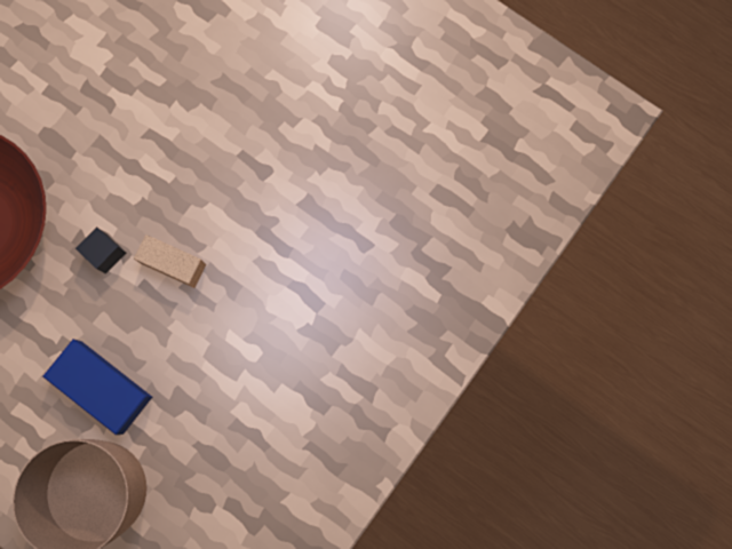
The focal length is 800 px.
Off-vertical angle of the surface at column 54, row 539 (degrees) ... 3
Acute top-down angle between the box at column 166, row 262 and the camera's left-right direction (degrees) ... 24
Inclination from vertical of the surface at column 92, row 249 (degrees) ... 90
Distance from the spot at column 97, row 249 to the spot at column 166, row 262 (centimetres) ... 6.9
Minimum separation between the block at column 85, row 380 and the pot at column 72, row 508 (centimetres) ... 0.8
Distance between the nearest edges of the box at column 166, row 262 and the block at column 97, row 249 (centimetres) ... 1.9
